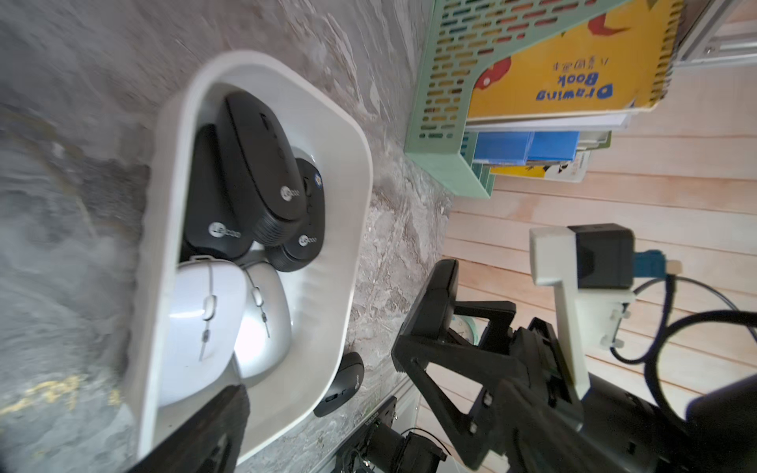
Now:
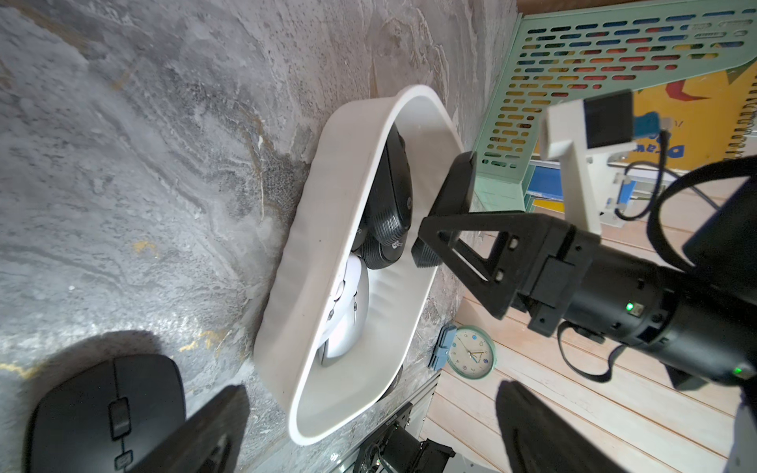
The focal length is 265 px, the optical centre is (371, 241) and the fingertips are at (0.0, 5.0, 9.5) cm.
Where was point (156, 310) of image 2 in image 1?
out of view
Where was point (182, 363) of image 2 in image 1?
[11, 427]
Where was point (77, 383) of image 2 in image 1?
out of view
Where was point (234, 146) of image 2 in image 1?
[10, 159]
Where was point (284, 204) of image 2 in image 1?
[128, 218]
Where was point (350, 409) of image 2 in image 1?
[267, 433]
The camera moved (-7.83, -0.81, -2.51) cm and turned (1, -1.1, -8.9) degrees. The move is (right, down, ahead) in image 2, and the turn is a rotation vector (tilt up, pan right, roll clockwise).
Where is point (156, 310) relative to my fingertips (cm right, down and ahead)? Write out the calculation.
Match in image 1: out of view, so can't triangulate
Depth by eye ≈ 14.4 cm
Right of the camera ≈ -11.7 cm
Down from the camera ≈ 3.5 cm
From the fingertips = (right, down, depth) − fingertips = (-11.7, 3.5, 14.4) − (0.0, 5.0, 9.5) = (-11.7, -1.5, 4.9) cm
Between the fingers? no
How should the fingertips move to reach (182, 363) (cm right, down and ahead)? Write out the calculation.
Match in image 1: (11, 427)
Lens distortion: small
Corrected for the turn = (11, 427) rotated by (-1, 1.1, 8.9) degrees = (-3, 372)
Disparity in x = -3 − 182 = -185 px
Pixels from centre = -3 − 371 = -374 px
Depth = (focal length × move right − pixels from centre × move ahead) / disparity = (265 × (-7.83) − (-374) × (-2.51)) / (-185) = (-2074.95 − 938.74) / (-185) = -3013.69 / (-185) = 16.3 cm
Right of the camera ≈ -11.6 cm
Down from the camera ≈ 7.0 cm
From the fingertips = (right, down, depth) − fingertips = (-11.6, 7.0, 16.3) − (0.0, 5.0, 9.5) = (-11.6, 2.0, 6.8) cm
Between the fingers? no
